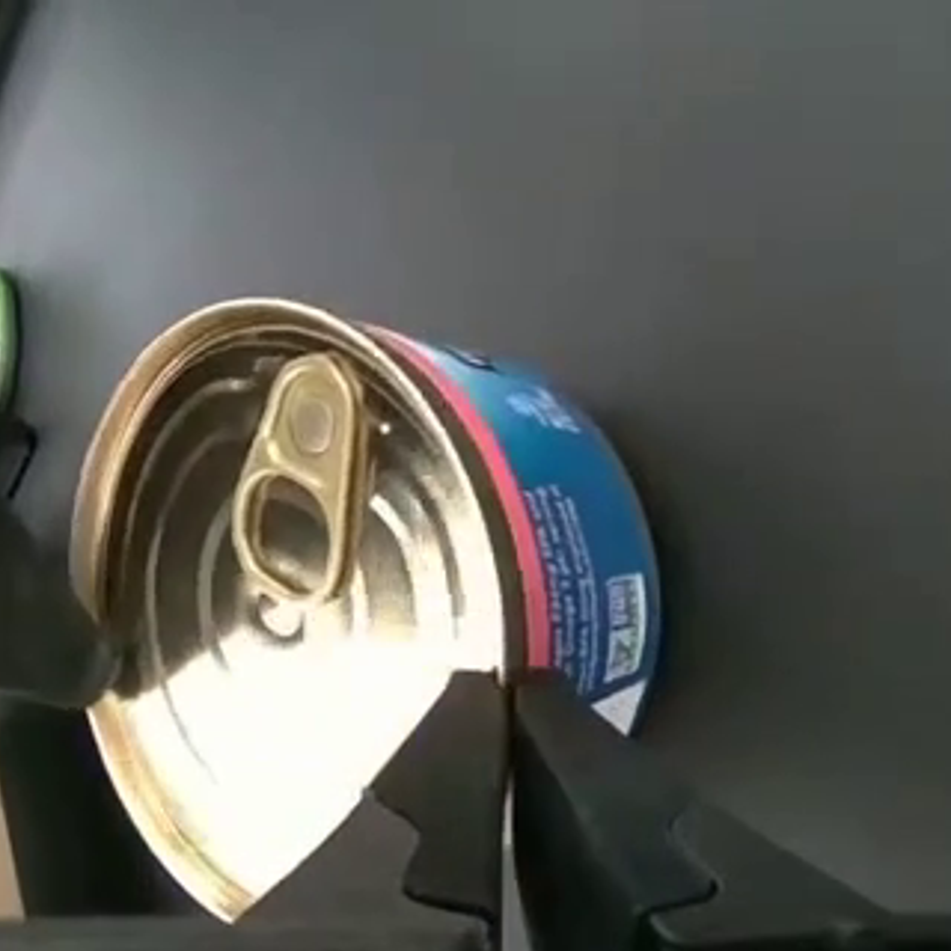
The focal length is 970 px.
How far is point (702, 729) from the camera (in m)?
0.140
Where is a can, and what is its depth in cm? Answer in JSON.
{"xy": [358, 524], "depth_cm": 13.1}
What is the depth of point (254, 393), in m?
0.141
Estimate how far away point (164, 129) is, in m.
0.294
